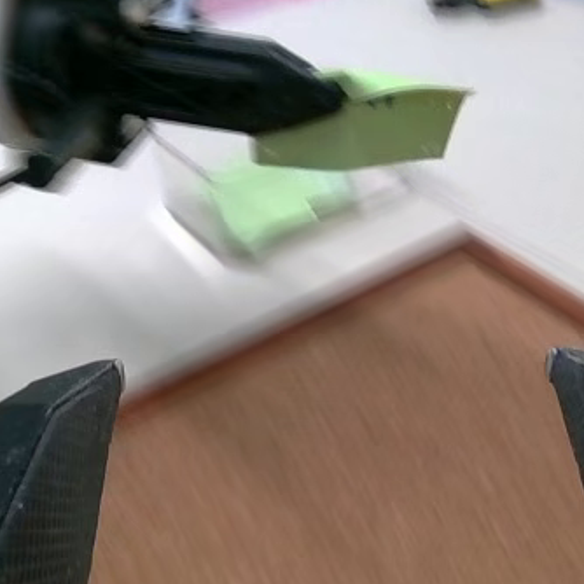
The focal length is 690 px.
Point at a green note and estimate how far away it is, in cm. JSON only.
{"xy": [394, 121], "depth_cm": 21.7}
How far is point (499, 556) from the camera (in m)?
0.234
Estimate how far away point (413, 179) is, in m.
0.452
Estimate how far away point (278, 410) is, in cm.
29.5
